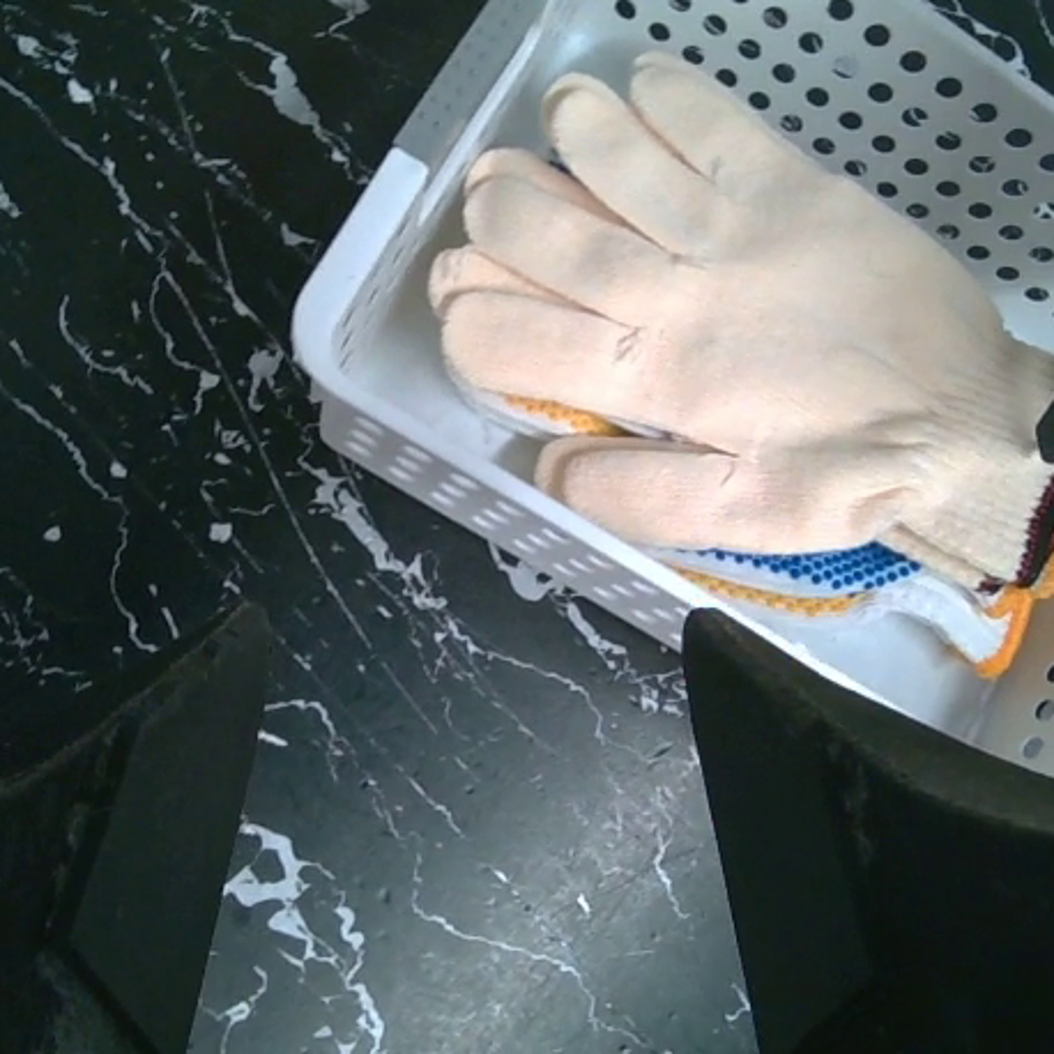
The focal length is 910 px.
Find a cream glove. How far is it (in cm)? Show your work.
Position in the image: (751, 325)
Opposite edges: (470, 172), (1016, 563)
Apparent span = sqrt((1016 - 470)**2 + (563 - 172)**2) = 672 px
True span ~ 20.8 cm
Distance from the camera = focal length * true span / apparent span = 910 * 20.8 / 672 = 28.2 cm
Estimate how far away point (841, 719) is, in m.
0.095
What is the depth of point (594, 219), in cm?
27.6
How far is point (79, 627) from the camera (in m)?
0.267
